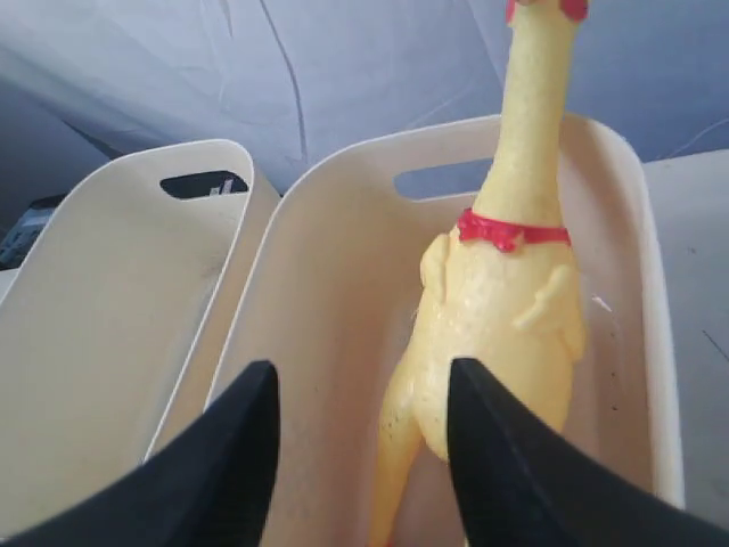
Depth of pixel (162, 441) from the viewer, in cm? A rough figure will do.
25 centimetres

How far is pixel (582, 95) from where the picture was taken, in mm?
481 millimetres

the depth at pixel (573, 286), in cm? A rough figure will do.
24 centimetres

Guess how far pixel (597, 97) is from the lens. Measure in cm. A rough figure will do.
48 centimetres

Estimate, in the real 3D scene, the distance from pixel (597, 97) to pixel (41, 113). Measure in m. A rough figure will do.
0.82 metres

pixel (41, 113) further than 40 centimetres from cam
yes

